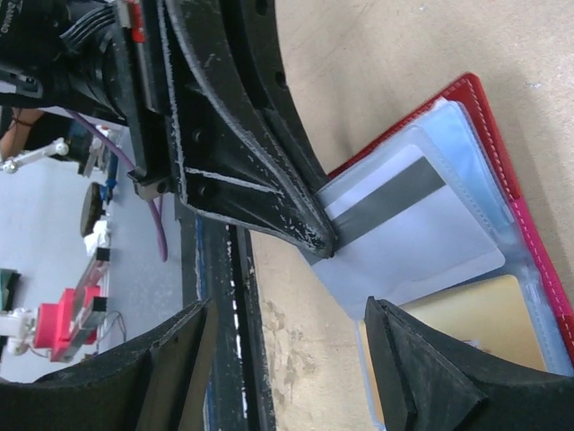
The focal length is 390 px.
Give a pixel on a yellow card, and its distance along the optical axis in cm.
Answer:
(469, 318), 14.8 cm

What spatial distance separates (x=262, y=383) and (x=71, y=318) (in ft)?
2.806

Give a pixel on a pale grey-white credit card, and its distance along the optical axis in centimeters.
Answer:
[412,229], 15.0 centimeters

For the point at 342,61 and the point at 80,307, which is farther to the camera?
the point at 80,307

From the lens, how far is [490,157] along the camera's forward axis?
0.489 feet

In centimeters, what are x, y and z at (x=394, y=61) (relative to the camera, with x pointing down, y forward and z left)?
(-9.3, 23.3, -6.5)

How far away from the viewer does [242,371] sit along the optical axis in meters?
0.319

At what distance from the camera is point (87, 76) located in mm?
208

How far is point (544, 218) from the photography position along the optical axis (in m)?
0.150

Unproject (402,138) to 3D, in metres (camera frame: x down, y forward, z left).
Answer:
(-0.027, 0.137, -0.041)

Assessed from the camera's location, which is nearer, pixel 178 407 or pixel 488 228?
pixel 178 407

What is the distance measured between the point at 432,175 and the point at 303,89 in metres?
0.200

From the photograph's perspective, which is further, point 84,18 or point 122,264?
point 122,264

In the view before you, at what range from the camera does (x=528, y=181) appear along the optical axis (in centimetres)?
15.7

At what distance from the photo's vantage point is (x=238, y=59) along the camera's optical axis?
0.571 feet

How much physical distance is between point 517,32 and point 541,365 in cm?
14.1

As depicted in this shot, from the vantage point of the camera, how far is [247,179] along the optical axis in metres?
0.182

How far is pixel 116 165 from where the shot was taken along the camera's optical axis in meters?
0.902

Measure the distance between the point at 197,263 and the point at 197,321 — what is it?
301mm
